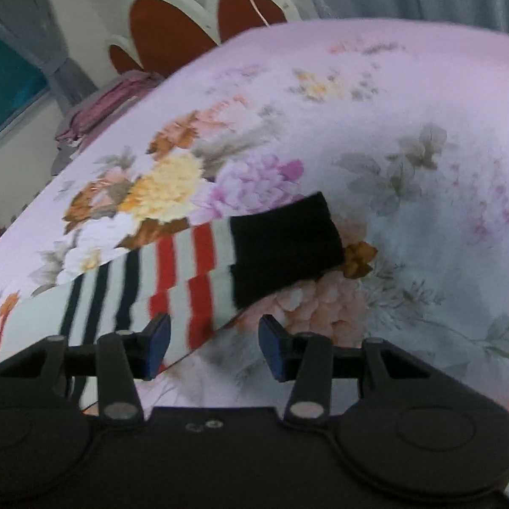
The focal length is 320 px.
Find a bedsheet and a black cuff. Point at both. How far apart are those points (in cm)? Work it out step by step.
Bedsheet: at (434, 127), depth: about 21.3 cm
Black cuff: at (282, 246), depth: about 20.9 cm
Offset across the image: about 17.9 cm
Depth offset = 21.3 - 20.9 = 0.4 cm
Straight-line distance = sqrt(offset across the image^2 + depth offset^2) = sqrt(17.9^2 + 0.4^2) = 17.9 cm
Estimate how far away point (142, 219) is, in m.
0.323
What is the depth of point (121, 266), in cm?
27.9
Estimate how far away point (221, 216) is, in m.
0.267
